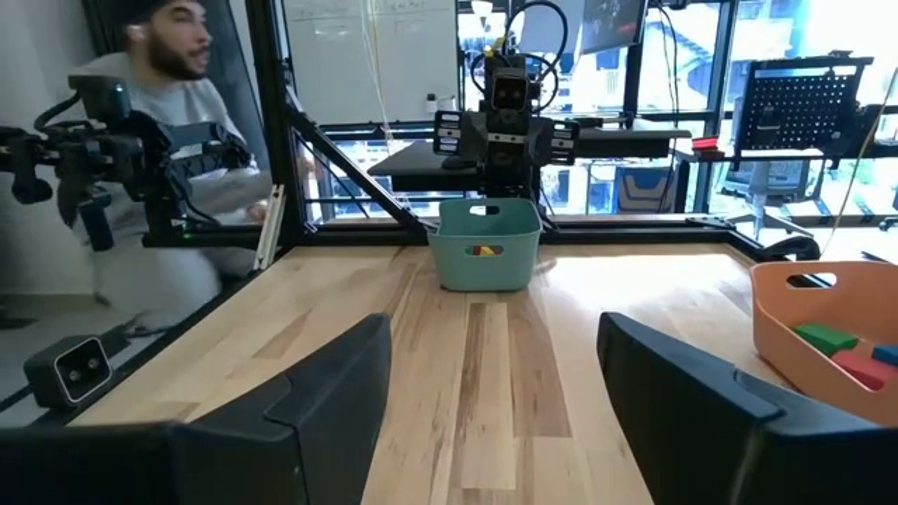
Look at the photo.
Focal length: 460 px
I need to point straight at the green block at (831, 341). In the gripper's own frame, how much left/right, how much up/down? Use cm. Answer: To line the gripper up with the green block at (831, 341) in its own frame, it should move 32cm to the right and 16cm down.
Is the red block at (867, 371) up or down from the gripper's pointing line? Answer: For pointing at the red block at (867, 371), the required vertical shift in the gripper frame is down.
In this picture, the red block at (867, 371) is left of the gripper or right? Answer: The red block at (867, 371) lies to the gripper's right.
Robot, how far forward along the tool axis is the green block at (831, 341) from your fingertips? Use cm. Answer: Along where the gripper points, the separation between its tips and the green block at (831, 341) is 25cm.
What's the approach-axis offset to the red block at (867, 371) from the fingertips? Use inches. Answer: In the pointing direction, the distance still to close between the jaws and the red block at (867, 371) is 8in.
